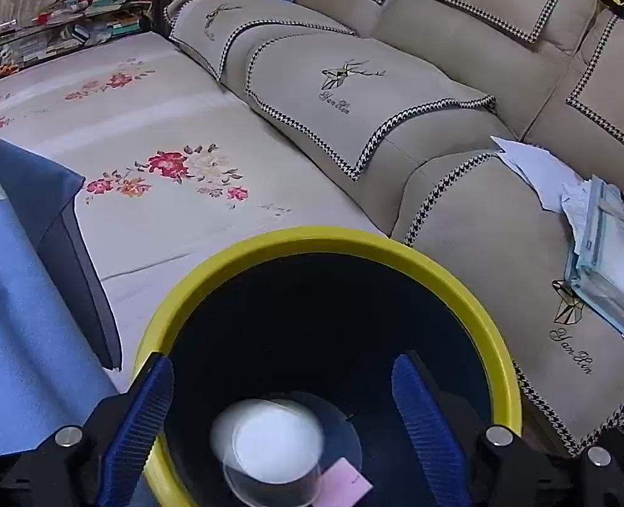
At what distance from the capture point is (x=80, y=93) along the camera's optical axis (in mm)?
1313

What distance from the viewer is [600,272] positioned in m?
0.537

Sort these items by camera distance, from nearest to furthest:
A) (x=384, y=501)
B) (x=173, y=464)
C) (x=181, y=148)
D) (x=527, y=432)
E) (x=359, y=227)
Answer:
(x=173, y=464)
(x=384, y=501)
(x=527, y=432)
(x=359, y=227)
(x=181, y=148)

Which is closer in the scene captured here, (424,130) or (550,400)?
(550,400)

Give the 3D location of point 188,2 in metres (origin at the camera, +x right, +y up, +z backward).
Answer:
(-0.557, 1.208, -1.464)

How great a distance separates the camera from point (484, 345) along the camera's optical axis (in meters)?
0.243

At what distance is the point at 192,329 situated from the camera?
23.3cm

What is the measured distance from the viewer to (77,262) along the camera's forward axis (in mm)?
387

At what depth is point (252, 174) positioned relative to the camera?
3.505 ft

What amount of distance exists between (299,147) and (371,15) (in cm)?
77.6

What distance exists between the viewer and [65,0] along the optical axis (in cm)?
162.1

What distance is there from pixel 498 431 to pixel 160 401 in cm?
8.8

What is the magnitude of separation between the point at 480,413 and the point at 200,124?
124.0 cm

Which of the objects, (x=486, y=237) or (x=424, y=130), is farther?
(x=424, y=130)

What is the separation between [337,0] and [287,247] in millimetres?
1673

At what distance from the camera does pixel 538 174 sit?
77.5cm

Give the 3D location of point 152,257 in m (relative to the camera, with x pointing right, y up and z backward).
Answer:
(-0.366, -0.008, -0.825)

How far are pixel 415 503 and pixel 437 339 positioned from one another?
12.7cm

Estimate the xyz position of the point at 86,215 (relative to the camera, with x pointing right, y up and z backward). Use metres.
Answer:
(-0.593, 0.105, -0.878)

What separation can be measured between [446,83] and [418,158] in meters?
0.399

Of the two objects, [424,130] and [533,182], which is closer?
[533,182]

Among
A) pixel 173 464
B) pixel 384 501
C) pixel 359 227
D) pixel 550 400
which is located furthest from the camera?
pixel 359 227

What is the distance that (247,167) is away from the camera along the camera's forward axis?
3.571 ft
